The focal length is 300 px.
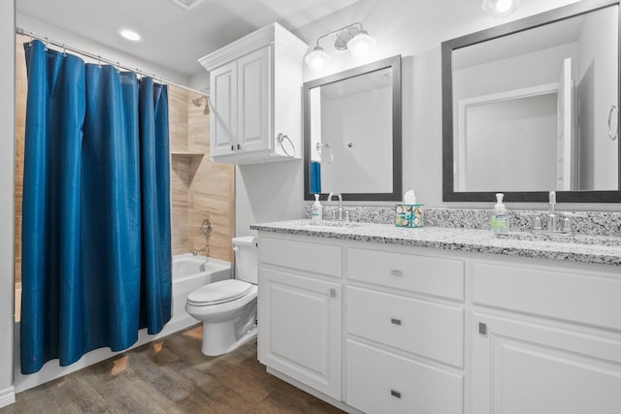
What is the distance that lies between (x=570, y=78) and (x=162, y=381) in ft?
8.60

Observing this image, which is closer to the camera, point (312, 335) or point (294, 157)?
point (312, 335)

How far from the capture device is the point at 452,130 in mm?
1609

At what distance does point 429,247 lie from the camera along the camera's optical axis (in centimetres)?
117

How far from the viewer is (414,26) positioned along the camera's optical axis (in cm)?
174

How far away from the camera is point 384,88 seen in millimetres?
1845

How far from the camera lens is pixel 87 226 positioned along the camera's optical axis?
1.90m

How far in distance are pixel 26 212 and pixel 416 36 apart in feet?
7.85

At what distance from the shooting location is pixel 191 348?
2127mm

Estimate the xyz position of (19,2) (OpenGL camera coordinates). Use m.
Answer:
(-1.97, 1.39, -2.02)

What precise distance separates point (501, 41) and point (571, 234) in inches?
39.0

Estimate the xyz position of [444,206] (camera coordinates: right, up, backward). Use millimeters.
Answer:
(743, 5, -1643)

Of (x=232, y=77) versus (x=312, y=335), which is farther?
(x=232, y=77)

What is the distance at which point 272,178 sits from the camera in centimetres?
242

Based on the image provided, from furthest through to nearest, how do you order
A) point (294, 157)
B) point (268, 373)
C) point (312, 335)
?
point (294, 157)
point (268, 373)
point (312, 335)

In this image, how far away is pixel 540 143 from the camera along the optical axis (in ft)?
4.57

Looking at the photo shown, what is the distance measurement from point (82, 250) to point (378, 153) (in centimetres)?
195

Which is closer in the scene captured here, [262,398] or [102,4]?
[262,398]

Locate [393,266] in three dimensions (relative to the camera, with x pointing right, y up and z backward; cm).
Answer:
(35, -25, -126)

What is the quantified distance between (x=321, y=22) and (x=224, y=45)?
0.95 metres

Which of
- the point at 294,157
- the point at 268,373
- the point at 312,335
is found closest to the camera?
the point at 312,335

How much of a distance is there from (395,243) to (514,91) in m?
0.98

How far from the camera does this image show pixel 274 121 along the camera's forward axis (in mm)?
2016
